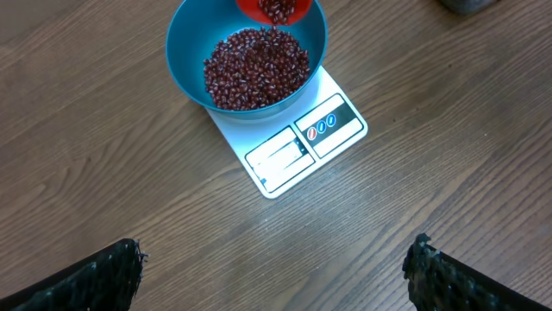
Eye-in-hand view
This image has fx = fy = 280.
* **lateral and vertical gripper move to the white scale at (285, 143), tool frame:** Right 10 mm, down 65 mm.
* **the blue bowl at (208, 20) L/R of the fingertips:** Left.
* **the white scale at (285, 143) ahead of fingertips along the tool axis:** 243 mm.
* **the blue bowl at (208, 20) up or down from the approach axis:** Up.
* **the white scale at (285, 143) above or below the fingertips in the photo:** Above.
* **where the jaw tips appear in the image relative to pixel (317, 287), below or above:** Above.
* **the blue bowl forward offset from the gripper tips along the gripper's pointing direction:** 301 mm.
